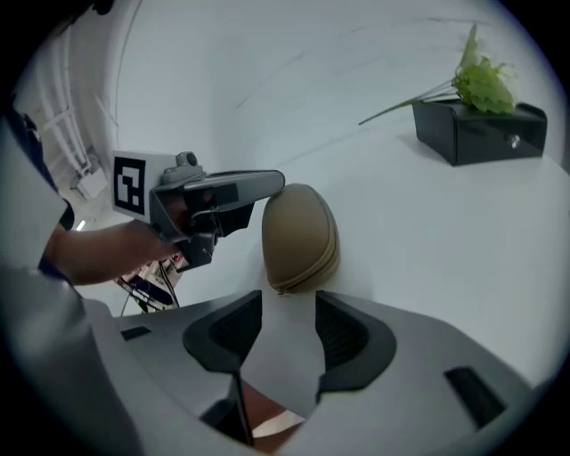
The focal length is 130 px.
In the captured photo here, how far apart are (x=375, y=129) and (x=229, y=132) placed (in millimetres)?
579

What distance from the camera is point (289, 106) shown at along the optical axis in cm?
37.2

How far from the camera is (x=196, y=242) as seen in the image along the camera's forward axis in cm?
13.7

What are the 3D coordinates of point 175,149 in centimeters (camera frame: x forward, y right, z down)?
(64.7, -72.1, -50.2)

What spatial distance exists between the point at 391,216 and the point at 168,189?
0.23m

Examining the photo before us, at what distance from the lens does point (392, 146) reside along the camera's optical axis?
0.708 ft

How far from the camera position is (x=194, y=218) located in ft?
0.40

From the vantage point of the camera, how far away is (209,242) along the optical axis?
14.5 cm

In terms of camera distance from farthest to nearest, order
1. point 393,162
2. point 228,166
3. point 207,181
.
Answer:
point 228,166 > point 393,162 > point 207,181

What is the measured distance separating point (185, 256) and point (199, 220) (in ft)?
0.17

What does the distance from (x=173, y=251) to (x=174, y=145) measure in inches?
37.34

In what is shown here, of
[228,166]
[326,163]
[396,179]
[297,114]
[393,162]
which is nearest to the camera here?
[396,179]

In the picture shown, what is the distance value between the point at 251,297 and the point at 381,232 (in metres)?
0.14

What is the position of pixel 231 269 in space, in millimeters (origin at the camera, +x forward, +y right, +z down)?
(251, -113, 85)

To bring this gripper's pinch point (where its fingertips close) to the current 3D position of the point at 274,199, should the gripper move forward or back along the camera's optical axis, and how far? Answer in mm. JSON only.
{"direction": "forward", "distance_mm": 34}

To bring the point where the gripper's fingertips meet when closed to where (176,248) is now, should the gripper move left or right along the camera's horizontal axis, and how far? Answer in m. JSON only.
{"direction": "left", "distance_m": 0.121}

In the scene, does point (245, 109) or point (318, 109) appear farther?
point (245, 109)

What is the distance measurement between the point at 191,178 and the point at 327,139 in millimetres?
471

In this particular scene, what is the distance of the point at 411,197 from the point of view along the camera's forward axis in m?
0.13

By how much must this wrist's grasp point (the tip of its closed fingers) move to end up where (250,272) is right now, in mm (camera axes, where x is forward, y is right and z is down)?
(109, -55, 23)

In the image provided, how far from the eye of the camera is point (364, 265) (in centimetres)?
11.9

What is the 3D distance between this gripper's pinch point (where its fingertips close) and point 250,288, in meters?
0.11

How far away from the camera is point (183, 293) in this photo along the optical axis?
299 millimetres

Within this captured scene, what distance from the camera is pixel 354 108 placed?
1.034 ft

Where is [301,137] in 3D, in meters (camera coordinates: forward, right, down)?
(0.449, 0.052, -0.335)

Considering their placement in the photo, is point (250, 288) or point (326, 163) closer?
point (250, 288)

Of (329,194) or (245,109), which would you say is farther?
(245,109)
